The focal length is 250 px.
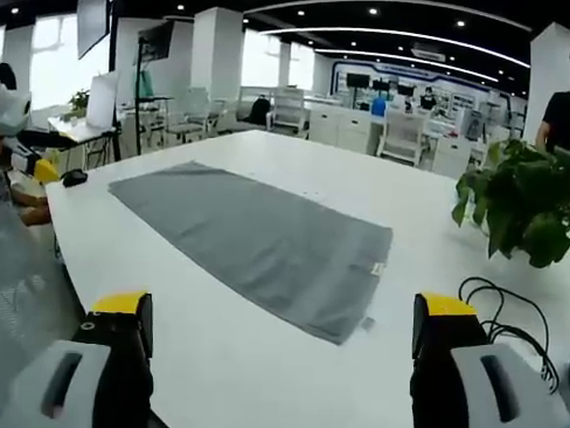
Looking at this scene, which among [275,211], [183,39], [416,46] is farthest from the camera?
[416,46]

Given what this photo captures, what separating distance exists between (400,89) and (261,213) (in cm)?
608.7

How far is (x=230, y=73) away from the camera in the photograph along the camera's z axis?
412.0cm

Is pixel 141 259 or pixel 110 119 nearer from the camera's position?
pixel 141 259

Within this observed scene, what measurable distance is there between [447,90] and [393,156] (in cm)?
457.0

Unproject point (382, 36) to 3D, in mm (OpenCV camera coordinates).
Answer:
(2513, -4313, 4651)

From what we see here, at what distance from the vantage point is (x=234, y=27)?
12.110 ft

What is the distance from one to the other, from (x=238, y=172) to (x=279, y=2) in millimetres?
4596

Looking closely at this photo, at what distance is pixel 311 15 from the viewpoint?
4.06 m

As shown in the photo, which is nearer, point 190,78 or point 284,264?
point 284,264

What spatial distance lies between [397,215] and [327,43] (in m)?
6.76

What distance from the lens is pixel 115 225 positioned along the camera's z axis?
0.46 m

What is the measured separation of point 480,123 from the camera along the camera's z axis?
2358mm

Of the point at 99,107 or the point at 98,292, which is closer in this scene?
the point at 98,292

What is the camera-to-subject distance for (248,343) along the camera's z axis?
287 millimetres

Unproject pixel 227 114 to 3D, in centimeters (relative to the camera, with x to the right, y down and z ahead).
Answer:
(-83.3, -143.2, 329.6)

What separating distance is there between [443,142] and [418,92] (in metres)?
3.87

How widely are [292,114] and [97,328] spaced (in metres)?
3.20

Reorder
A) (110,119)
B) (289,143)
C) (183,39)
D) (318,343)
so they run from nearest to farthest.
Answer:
(318,343) → (110,119) → (289,143) → (183,39)

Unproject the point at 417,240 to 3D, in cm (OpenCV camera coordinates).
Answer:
(30.7, 6.8, 51.7)

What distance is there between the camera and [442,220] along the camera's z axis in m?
0.60

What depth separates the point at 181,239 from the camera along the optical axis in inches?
18.04

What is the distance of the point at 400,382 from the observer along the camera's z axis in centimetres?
23.4
